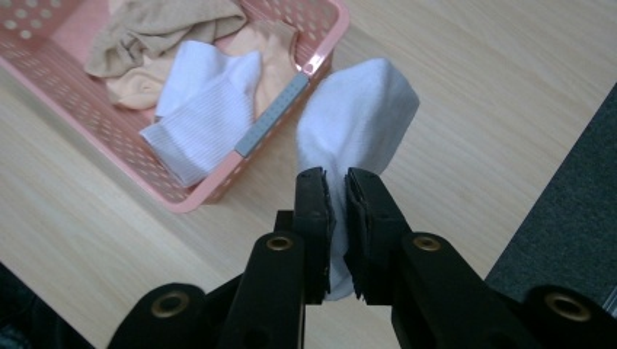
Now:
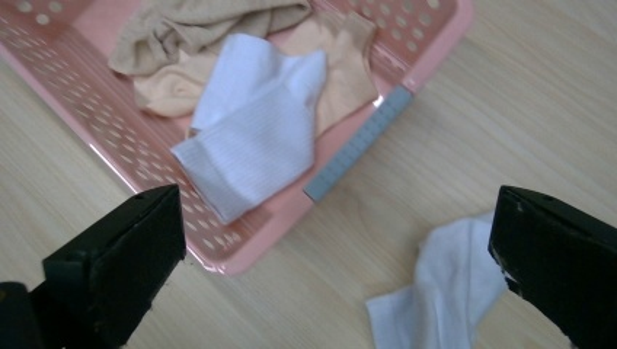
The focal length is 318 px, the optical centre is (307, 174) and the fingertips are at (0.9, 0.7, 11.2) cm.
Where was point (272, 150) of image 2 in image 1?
[220, 130]
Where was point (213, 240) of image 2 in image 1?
[174, 194]
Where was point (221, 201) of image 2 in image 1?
[182, 170]
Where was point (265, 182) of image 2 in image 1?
[216, 155]
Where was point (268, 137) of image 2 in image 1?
[217, 119]
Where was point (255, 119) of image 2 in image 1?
[205, 106]
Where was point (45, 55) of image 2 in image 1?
[31, 63]
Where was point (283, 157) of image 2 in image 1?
[229, 135]
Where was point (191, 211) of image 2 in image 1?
[157, 176]
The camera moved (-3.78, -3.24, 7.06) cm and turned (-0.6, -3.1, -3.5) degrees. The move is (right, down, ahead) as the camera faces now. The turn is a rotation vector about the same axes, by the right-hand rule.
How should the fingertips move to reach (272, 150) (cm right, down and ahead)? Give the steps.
Same point in image 1: (220, 130)
Lens distortion: small
Without the rotation = (220, 130) rotated by (0.6, 3.1, 3.5) degrees = (241, 123)
Disparity in x = 241 − 272 = -31 px
Pixels from centre = 241 − 307 = -66 px
Depth = (focal length × move right − pixels from centre × move ahead) / disparity = (318 × (-3.78) − (-66) × 7.06) / (-31) = (-1202.04 − (-465.96)) / (-31) = -736.08 / (-31) = 23.7 cm
Right of the camera = (x − centre x) × depth / focal length = (272 − 307) × 23.7 / 318 = -2.6 cm
Down from the camera = (y − centre y) × depth / focal length = (150 − 174) × 23.7 / 318 = -1.8 cm
From the fingertips = (right, down, depth) − fingertips = (-2.6, -1.8, 23.7) − (0.9, 0.7, 11.2) = (-3.5, -2.5, 12.5) cm
Between the fingers? no
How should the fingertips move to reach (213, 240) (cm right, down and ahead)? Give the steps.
Same point in image 1: (174, 194)
Lens distortion: small
Without the rotation = (174, 194) rotated by (0.6, 3.1, 3.5) degrees = (193, 183)
Disparity in y = 183 − 240 = -57 px
Pixels from centre = 183 − 174 = 9 px
Depth = (focal length × move down − pixels from centre × move ahead) / disparity = (318 × (-3.24) − 9 × 7.06) / (-57) = (-1030.32 − 63.54) / (-57) = -1093.86 / (-57) = 19.2 cm
Right of the camera = (x − centre x) × depth / focal length = (213 − 307) × 19.2 / 318 = -5.7 cm
Down from the camera = (y − centre y) × depth / focal length = (240 − 174) × 19.2 / 318 = 4.0 cm
From the fingertips = (right, down, depth) − fingertips = (-5.7, 4.0, 19.2) − (0.9, 0.7, 11.2) = (-6.6, 3.3, 8.0) cm
Between the fingers? no
